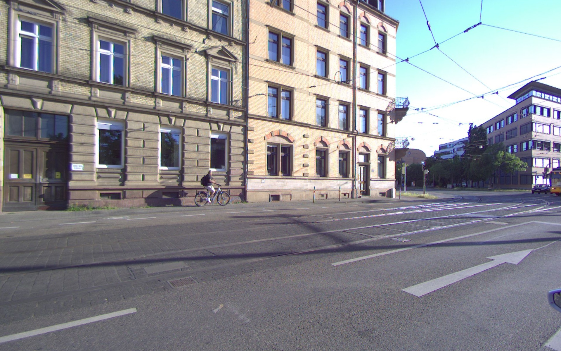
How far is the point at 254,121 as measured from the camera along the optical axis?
1737 cm

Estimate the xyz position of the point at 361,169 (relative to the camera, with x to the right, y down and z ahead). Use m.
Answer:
(6.54, -0.64, 23.81)

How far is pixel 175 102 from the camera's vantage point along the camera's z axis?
48.4 ft

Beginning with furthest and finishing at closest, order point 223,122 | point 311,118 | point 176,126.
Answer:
point 311,118 > point 223,122 > point 176,126

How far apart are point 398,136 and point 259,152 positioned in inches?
584

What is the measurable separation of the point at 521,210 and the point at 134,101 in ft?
61.7

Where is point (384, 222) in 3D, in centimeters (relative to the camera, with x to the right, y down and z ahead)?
(318, 133, 895)

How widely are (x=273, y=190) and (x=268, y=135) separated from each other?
10.9ft

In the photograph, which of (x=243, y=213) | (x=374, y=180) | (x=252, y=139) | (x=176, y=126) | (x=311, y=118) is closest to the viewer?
(x=243, y=213)

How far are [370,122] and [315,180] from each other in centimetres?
775

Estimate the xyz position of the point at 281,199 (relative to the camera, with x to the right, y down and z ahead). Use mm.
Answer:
(-83, 1235, 16937)

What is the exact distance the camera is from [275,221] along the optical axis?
28.4 ft

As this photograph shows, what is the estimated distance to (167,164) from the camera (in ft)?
47.6

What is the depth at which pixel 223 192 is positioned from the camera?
15139mm

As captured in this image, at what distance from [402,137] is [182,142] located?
20787mm

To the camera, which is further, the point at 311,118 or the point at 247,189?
the point at 311,118

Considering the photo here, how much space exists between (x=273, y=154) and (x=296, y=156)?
1668 millimetres

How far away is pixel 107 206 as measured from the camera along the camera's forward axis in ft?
39.0

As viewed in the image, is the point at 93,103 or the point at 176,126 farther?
the point at 176,126

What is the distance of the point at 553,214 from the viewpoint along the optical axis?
11764mm

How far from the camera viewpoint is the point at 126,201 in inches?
524

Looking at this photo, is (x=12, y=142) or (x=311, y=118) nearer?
(x=12, y=142)

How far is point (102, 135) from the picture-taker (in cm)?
1725
